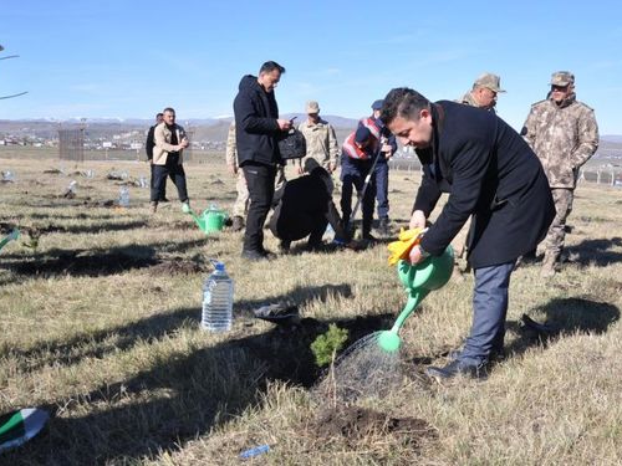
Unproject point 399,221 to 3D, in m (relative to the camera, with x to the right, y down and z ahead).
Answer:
(1.81, -0.23, 13.19)

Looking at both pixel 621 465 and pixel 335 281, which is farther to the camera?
pixel 335 281

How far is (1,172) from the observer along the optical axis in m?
28.3

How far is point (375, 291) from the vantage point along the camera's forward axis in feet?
19.5

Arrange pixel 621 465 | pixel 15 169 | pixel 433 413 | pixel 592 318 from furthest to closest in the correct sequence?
pixel 15 169 > pixel 592 318 > pixel 433 413 > pixel 621 465

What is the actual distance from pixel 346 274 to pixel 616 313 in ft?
8.61

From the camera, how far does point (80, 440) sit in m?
3.11

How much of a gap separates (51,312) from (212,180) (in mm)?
22385

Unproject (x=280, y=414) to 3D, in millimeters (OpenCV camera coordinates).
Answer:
(-154, 923, 3314)

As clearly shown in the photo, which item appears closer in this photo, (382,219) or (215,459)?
(215,459)

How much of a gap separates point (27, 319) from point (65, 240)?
12.5 feet

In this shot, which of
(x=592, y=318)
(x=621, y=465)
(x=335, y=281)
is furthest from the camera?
(x=335, y=281)

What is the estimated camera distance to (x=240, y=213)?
10487mm

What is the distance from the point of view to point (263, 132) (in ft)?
23.9

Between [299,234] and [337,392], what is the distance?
4765 millimetres

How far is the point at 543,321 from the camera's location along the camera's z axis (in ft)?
17.5

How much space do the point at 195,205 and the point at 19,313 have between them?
10.4m

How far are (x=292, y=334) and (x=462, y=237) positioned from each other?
20.8ft

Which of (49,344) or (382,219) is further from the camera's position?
(382,219)

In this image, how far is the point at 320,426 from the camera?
10.2 ft

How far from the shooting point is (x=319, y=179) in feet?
27.3

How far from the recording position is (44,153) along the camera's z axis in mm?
61379

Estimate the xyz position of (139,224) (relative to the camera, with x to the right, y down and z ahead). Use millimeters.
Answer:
(-2853, -146, 10948)
